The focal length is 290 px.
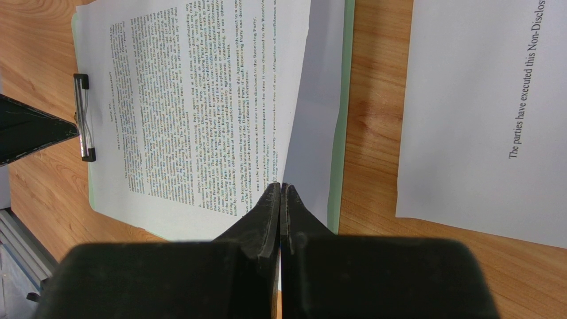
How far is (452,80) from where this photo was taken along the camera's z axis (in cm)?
13.7

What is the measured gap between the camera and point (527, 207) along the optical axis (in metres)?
0.129

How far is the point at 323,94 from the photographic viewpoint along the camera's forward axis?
170 mm

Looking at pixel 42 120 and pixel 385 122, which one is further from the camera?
pixel 42 120

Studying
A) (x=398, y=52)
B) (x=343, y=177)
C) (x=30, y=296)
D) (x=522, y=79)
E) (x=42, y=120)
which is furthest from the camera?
(x=30, y=296)

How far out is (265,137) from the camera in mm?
197

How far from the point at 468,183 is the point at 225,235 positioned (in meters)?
0.124

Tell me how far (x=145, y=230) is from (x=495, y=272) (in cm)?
29.3

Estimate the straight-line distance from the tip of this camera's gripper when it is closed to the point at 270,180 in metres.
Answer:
0.051

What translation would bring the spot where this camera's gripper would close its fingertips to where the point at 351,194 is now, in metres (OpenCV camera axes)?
(0.044, 0.005, 0.024)

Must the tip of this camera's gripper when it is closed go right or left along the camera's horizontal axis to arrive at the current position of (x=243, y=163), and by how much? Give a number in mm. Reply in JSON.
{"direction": "left", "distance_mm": 26}

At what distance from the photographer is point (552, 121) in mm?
120

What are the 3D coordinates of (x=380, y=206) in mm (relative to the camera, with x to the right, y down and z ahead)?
(58, 28, 165)

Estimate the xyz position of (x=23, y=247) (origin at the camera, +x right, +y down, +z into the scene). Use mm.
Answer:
(-464, 161, 512)

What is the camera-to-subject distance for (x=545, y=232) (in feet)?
0.418

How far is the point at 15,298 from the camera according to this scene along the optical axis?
0.578m

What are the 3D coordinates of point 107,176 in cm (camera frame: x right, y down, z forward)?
(-19.3, 2.0, 31.8)

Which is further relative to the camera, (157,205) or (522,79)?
(157,205)

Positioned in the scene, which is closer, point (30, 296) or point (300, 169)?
point (300, 169)

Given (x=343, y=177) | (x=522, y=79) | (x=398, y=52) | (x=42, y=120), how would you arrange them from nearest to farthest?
(x=522, y=79) → (x=398, y=52) → (x=343, y=177) → (x=42, y=120)

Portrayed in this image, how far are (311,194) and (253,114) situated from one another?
0.068 metres

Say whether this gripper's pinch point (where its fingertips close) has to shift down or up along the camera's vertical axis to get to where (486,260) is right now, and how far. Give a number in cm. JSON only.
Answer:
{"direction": "down", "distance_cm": 3.4}

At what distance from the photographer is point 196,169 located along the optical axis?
23.9cm

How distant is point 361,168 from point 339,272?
142mm

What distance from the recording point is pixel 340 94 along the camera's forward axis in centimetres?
16.5

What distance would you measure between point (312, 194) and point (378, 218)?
4.2 cm

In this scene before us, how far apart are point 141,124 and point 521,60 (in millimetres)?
278
